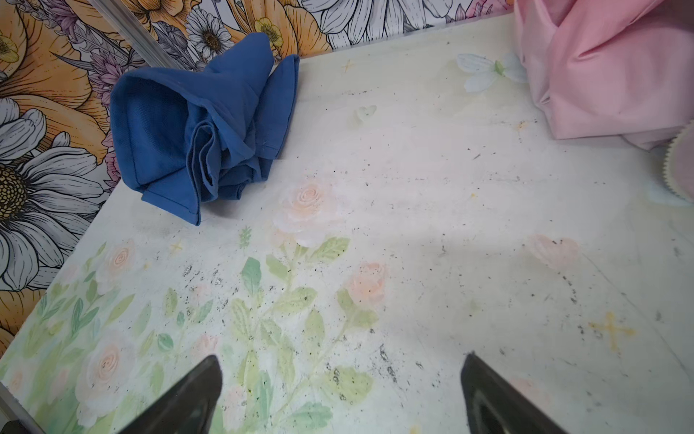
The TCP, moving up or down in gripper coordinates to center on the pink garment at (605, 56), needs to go 5 in up.
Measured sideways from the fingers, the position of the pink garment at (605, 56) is 8 in to the right.
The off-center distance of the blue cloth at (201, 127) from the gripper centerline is 7 in to the left.
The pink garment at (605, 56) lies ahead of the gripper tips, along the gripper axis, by 6 in.
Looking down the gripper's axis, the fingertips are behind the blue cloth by 11 in.
